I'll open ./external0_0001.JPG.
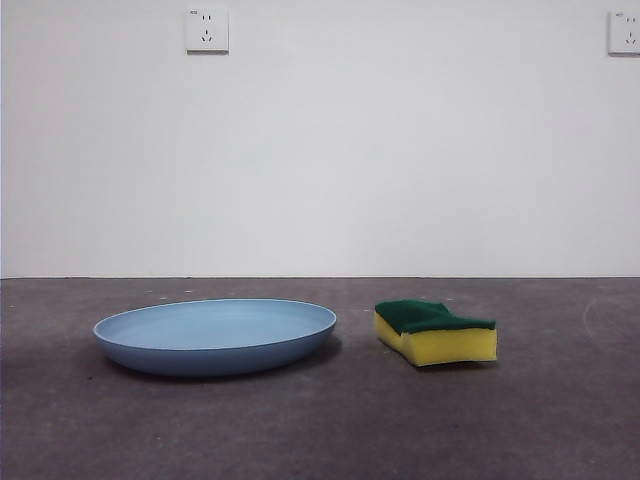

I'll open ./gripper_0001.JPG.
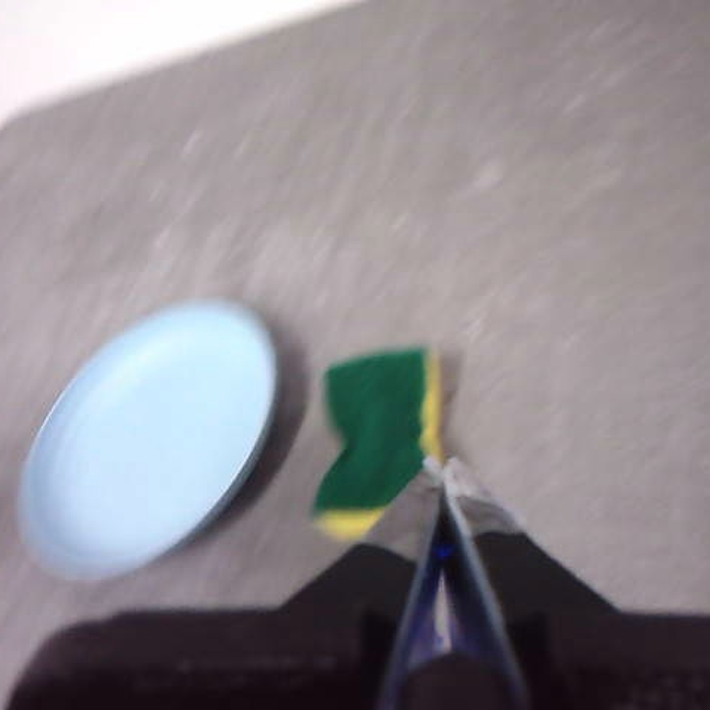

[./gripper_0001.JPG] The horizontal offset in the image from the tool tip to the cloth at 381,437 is 3.3 cm left.
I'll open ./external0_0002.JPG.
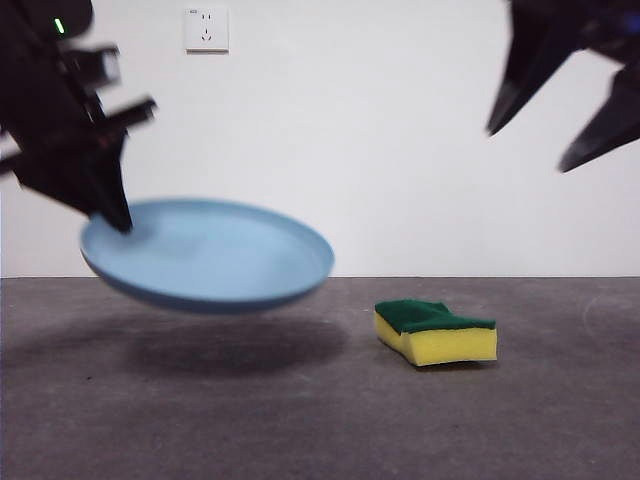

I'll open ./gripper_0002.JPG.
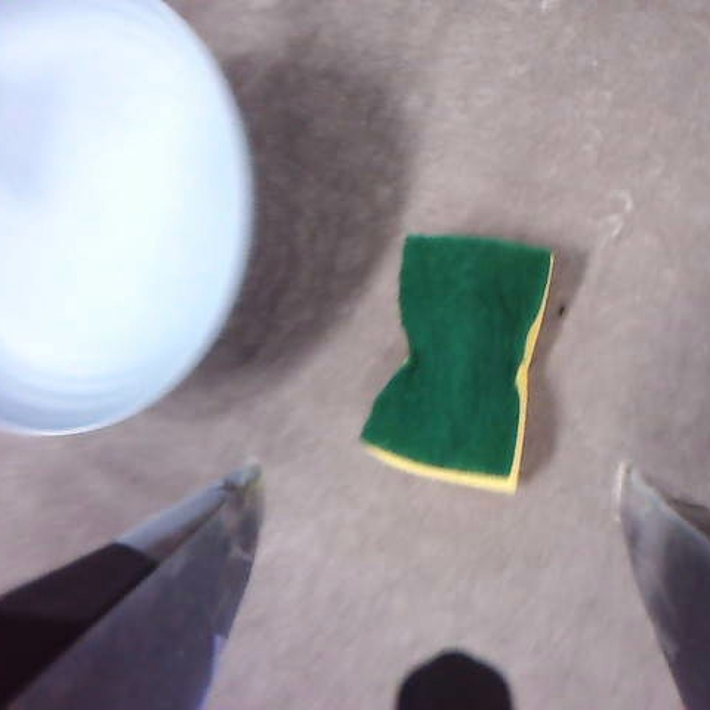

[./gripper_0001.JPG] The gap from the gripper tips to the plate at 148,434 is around 39.3 cm.
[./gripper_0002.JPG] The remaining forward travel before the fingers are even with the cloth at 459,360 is 13.8 cm.
